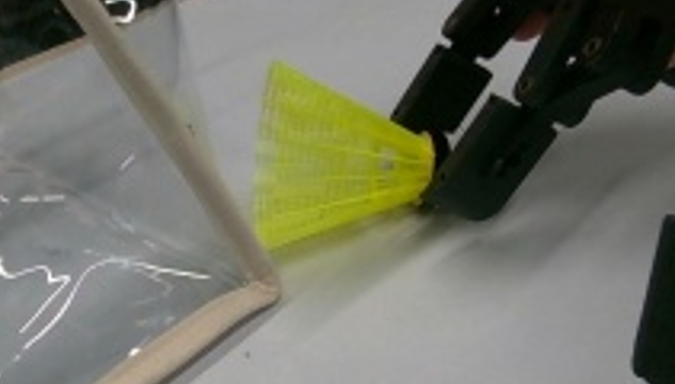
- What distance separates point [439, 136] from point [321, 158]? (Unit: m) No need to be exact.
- 0.05 m
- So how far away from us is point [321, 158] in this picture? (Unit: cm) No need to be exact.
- 23 cm
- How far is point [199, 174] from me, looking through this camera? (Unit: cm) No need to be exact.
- 21 cm
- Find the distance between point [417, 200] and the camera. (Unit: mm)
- 257 mm
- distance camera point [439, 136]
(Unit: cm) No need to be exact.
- 26 cm
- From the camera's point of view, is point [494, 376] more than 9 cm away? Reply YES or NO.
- YES
